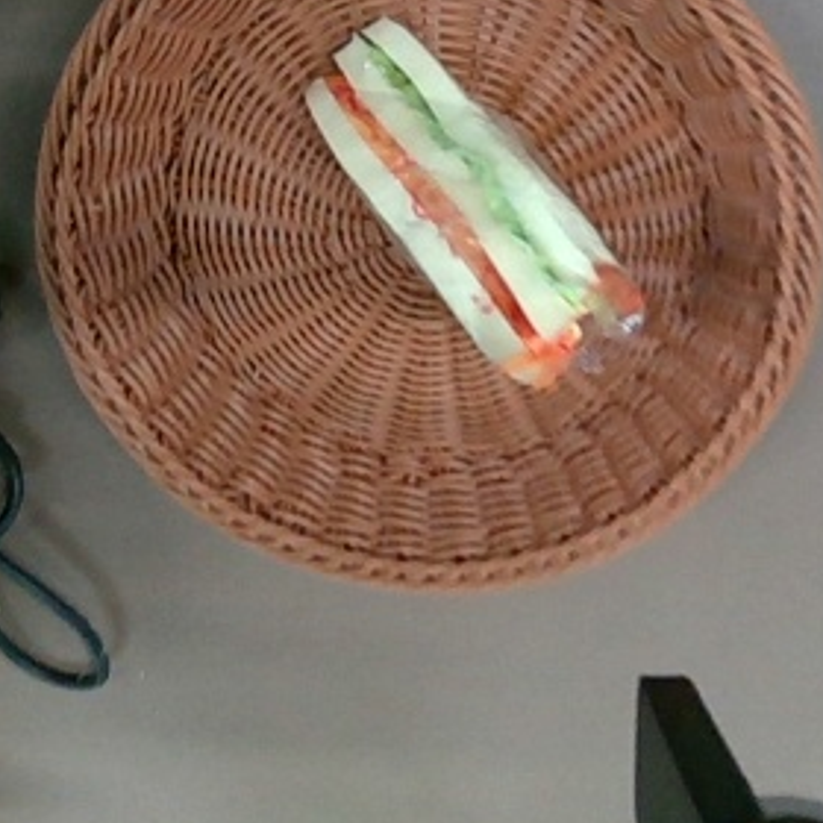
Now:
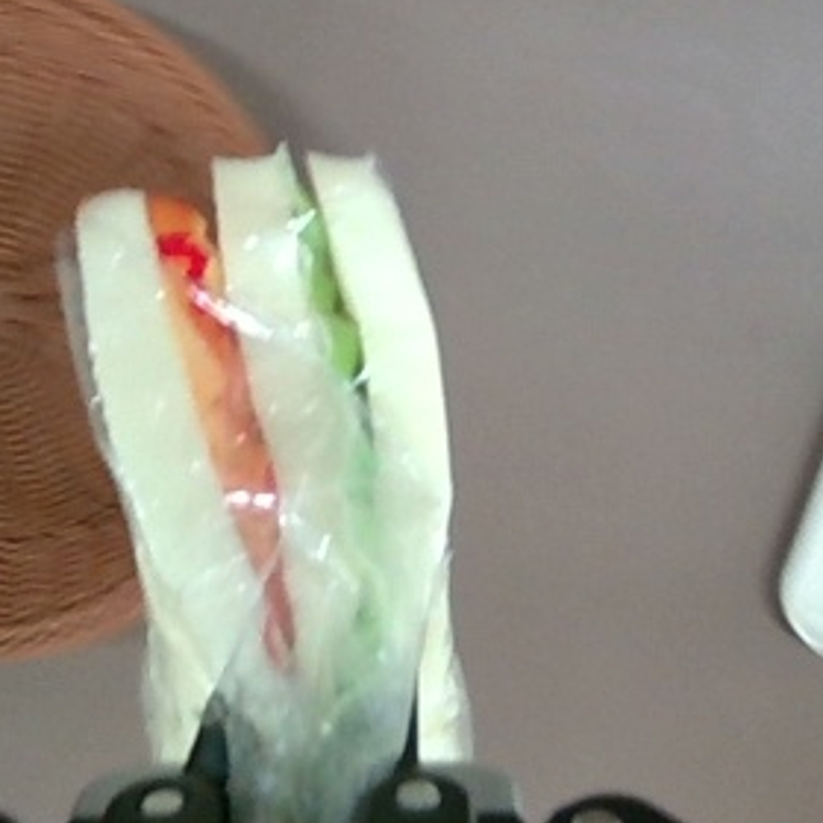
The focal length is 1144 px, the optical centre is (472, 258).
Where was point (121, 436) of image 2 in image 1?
moved
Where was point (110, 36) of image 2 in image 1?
out of view
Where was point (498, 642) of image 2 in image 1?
out of view
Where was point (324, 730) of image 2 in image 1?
moved
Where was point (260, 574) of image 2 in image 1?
moved
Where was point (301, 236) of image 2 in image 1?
moved
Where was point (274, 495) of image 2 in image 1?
moved
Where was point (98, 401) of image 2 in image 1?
moved
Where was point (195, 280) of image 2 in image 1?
moved
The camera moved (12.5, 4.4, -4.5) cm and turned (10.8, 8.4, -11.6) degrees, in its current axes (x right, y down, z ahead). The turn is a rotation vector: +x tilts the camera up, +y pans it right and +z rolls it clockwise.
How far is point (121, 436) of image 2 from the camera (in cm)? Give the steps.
Match in image 1: it moved, so can't triangulate
Depth by eye: about 14.4 cm
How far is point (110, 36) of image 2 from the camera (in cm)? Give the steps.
Match in image 1: out of view, so can't triangulate
Depth by eye: about 44.1 cm
